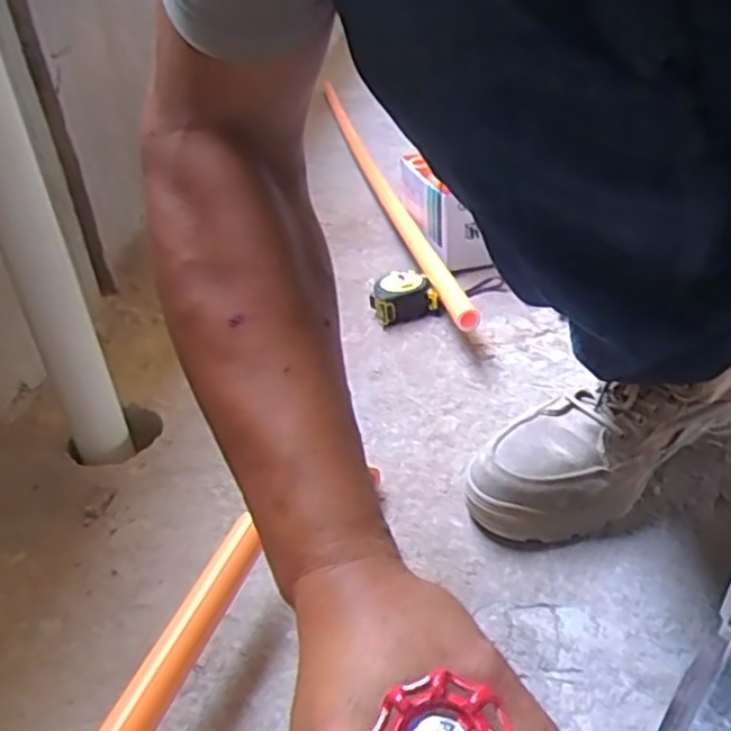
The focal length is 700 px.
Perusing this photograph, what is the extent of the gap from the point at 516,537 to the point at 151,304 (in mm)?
633

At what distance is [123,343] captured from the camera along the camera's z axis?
846mm

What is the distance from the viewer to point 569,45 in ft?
0.809

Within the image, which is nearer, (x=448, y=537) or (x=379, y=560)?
(x=379, y=560)

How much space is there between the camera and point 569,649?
44.1 centimetres

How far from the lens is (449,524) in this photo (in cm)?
54.1

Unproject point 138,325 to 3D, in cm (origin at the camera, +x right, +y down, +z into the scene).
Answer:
(-28.5, -5.0, 89.1)

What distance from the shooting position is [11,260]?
592 millimetres

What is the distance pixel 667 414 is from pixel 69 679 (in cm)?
45.0

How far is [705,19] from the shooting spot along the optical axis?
250 mm

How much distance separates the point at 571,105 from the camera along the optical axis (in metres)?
0.263

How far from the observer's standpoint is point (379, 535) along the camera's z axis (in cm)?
30.8

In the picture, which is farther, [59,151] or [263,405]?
[59,151]

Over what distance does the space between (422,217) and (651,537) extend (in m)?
0.561

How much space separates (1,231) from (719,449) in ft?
2.018

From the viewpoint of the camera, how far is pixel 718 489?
1.800 feet

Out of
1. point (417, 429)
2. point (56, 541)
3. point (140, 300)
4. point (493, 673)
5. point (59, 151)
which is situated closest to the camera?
point (493, 673)

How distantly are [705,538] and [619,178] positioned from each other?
1.100ft

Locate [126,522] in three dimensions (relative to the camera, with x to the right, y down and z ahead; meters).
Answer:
(-0.197, 0.130, 0.580)

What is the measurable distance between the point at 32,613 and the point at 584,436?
42.3 centimetres

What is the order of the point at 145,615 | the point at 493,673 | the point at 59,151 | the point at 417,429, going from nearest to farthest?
the point at 493,673 → the point at 145,615 → the point at 417,429 → the point at 59,151

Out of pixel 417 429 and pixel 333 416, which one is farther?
pixel 417 429

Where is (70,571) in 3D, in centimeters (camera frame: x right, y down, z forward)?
(-22.7, 16.0, 54.1)
